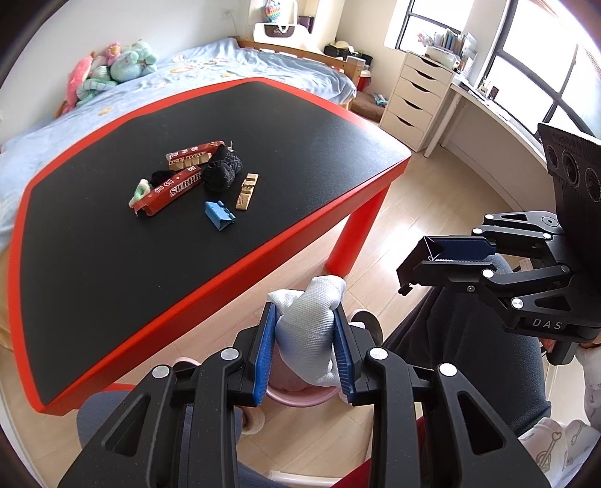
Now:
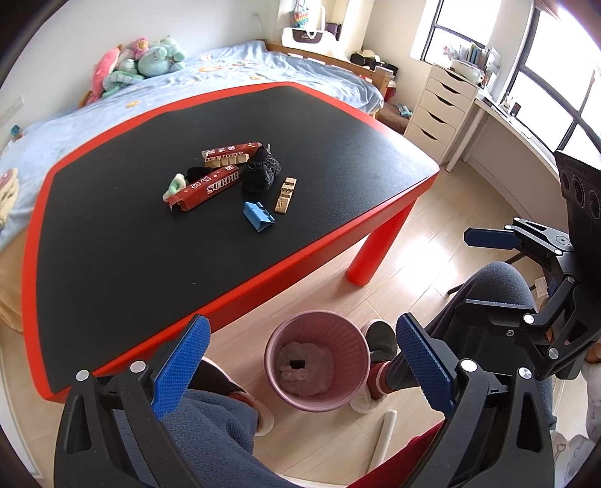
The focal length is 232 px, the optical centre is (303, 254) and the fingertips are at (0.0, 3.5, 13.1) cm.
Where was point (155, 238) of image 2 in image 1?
[124, 245]
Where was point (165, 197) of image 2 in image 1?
[131, 204]
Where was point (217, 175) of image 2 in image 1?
[179, 177]
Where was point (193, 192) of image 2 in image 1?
[157, 196]
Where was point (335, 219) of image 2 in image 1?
[298, 212]
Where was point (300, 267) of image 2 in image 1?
[263, 262]
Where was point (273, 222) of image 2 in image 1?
[234, 219]
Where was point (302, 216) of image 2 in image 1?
[264, 211]
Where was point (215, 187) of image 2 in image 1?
[178, 189]
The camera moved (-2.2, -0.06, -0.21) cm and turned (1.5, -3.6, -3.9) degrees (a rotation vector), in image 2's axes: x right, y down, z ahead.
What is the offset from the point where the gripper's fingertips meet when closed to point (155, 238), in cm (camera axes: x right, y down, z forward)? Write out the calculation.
In image 1: (124, 245)
Lens distortion: too large to triangulate
Depth by eye ≈ 20.5 cm
Right of the camera ≈ -15.4 cm
Down from the camera ≈ -1.6 cm
From the fingertips = (right, down, depth) - fingertips = (-15.4, -1.6, 20.5) - (0.0, 3.5, 13.1) = (-15.4, -5.1, 7.4) cm
Would the fingertips close on that exact spot? no
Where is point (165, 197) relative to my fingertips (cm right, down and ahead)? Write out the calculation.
In image 1: (131, 204)
Lens distortion: too large to triangulate
Depth by eye ≈ 22.3 cm
Right of the camera ≈ -15.6 cm
Down from the camera ≈ -6.4 cm
From the fingertips = (right, down, depth) - fingertips = (-15.6, -6.4, 22.3) - (0.0, 3.5, 13.1) = (-15.6, -9.9, 9.2) cm
Would the fingertips close on that exact spot? no
